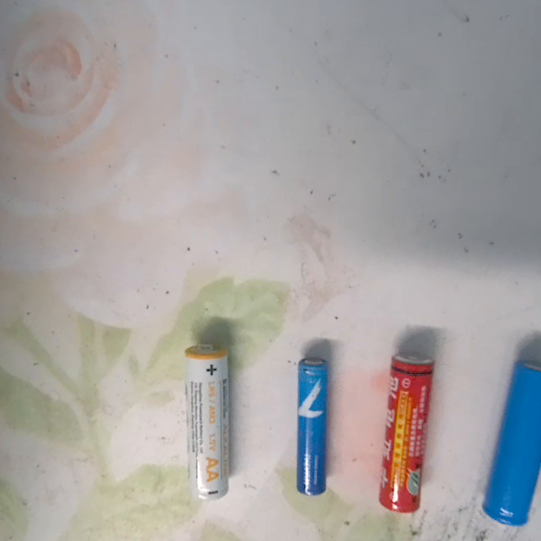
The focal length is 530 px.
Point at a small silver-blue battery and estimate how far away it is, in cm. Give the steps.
Location: (314, 367)
Edge pixels: (311, 494), (313, 357)
Span in pixels = sqrt((313 - 311)^2 + (494 - 357)^2) = 137 px
Actual span: about 4.4 cm
Distance = focal length * actual span / span in pixels = 530 * 4.4 / 137 = 17.0 cm
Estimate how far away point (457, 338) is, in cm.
17.3
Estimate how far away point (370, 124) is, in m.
0.16
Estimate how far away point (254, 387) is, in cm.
18.5
